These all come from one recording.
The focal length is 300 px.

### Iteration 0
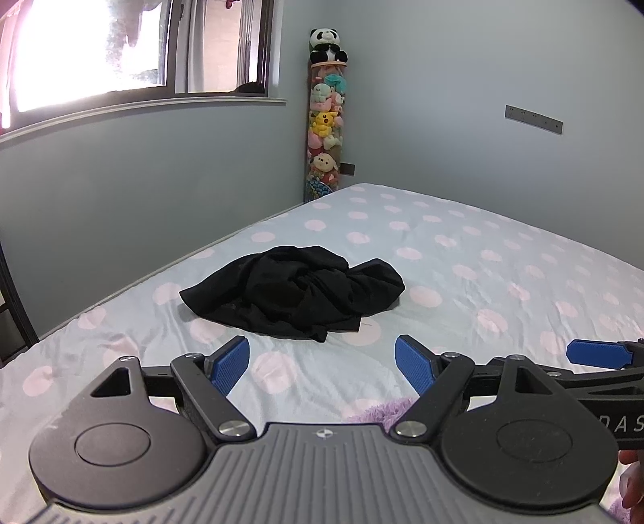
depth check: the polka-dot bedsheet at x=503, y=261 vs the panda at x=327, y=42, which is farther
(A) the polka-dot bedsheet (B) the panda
(B) the panda
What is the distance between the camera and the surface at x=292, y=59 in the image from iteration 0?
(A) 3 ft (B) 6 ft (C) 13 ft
(B) 6 ft

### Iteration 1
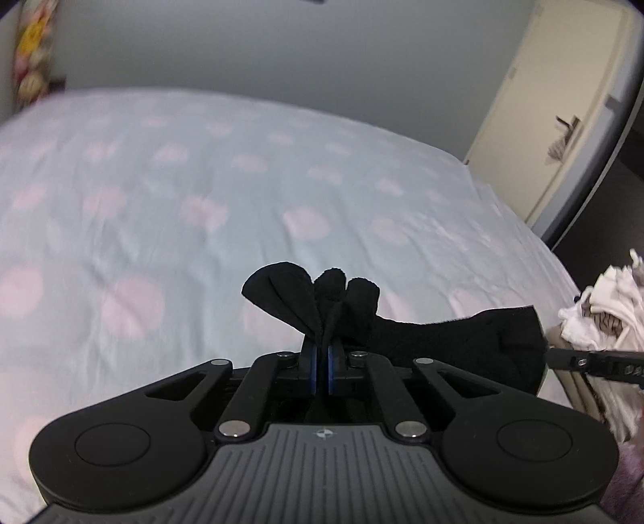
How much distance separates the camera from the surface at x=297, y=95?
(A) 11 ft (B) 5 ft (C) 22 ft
(B) 5 ft
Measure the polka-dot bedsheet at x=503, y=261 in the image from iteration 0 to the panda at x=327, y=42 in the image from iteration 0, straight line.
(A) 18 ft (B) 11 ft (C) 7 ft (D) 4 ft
(C) 7 ft
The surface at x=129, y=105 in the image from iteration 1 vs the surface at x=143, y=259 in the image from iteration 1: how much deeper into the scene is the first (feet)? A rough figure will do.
1 ft
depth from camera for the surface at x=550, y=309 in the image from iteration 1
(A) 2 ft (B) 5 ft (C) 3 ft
(A) 2 ft
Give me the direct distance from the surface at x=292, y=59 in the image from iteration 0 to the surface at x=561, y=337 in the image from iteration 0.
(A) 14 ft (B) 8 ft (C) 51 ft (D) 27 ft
(B) 8 ft
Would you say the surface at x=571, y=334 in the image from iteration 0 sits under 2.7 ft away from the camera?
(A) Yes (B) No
(A) Yes
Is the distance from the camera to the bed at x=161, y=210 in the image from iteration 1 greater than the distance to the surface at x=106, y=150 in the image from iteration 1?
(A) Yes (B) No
(B) No
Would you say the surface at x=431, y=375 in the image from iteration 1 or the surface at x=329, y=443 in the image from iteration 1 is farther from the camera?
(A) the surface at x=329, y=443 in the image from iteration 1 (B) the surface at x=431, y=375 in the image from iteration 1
(B) the surface at x=431, y=375 in the image from iteration 1
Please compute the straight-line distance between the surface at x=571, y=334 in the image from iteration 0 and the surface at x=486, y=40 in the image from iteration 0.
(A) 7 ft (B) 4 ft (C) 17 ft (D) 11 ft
(A) 7 ft
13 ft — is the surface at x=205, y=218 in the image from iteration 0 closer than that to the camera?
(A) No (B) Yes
(B) Yes
